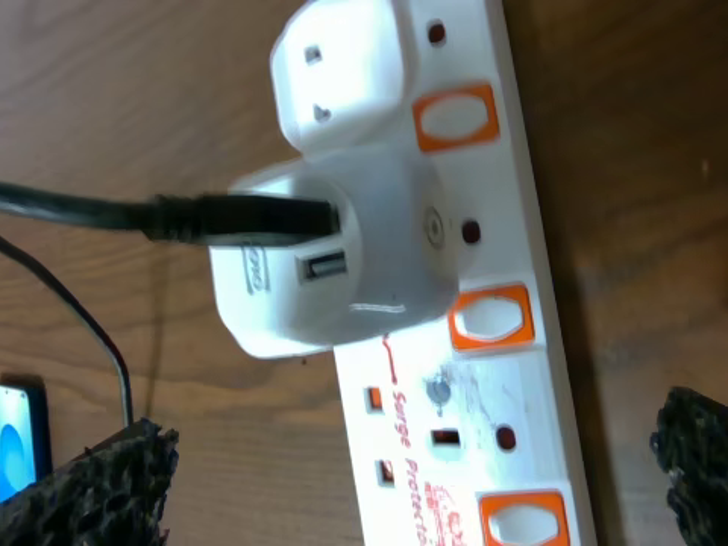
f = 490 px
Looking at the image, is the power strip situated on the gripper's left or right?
right

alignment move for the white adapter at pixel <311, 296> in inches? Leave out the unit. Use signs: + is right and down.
(-0.8, -0.7)

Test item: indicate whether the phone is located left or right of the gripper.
left

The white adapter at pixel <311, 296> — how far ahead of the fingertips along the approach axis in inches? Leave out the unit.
1.3

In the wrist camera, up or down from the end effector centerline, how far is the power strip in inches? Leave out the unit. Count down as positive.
+1.5

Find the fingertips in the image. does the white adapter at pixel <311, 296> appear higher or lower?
higher

